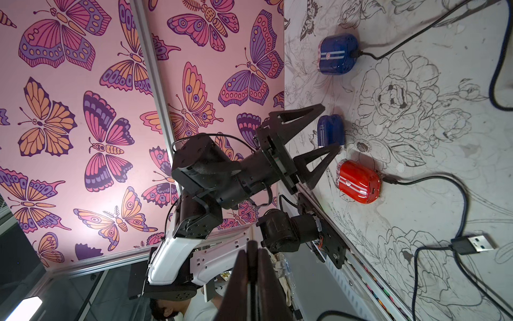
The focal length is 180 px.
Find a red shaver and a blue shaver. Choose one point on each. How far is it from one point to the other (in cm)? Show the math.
Red shaver: pixel (359, 182), depth ≈ 27.5 cm
Blue shaver: pixel (337, 54), depth ≈ 28.0 cm
Difference in the image plane ≈ 18.7 cm
Depth difference = 28.0 - 27.5 = 0.5 cm
Distance = √(difference in the image plane² + depth difference²) = √(18.7² + 0.5²) = 18.7 cm
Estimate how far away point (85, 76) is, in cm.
52.6
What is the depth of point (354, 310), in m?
0.379
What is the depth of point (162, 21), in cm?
51.8
